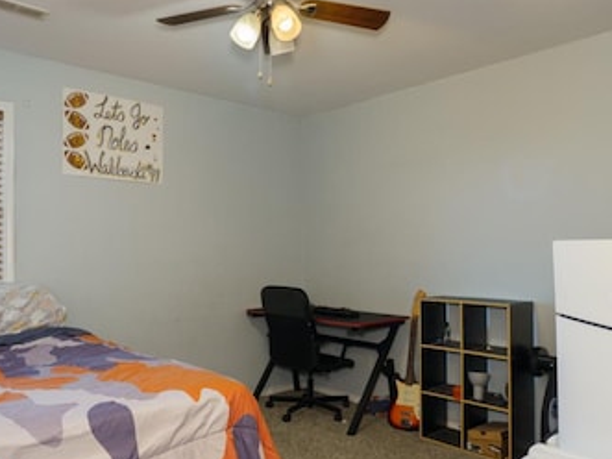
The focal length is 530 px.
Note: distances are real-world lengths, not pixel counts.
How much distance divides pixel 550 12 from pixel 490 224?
127cm

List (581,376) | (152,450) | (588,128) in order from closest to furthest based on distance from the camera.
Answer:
(581,376) → (152,450) → (588,128)

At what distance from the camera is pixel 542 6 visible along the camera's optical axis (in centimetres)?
261

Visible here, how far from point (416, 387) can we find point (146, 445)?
2.19 m

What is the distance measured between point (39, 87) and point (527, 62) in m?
2.94

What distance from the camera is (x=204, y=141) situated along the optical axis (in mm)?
3971

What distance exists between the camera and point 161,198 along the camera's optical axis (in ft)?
12.2

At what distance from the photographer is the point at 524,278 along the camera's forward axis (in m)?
3.24

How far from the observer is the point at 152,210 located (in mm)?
3654

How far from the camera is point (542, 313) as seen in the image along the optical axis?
10.4ft

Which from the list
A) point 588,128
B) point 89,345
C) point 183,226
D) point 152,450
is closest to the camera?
point 152,450

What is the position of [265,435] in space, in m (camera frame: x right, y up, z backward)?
(-0.16, -0.79, -2.00)

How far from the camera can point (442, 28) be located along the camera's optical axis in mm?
2859

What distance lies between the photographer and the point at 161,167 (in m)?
3.71

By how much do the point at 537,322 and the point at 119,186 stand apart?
109 inches

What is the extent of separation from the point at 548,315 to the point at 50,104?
3.23 metres

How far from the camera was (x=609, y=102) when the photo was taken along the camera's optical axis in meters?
2.95

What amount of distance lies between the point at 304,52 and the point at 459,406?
2.40 meters

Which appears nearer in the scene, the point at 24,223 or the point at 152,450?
the point at 152,450

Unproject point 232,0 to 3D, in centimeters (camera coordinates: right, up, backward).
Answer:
(-36, 108, -253)

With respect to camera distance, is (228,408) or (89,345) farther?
(89,345)

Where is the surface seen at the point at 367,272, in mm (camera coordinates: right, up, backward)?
(465, -343, -4119)

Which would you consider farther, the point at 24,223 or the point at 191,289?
the point at 191,289
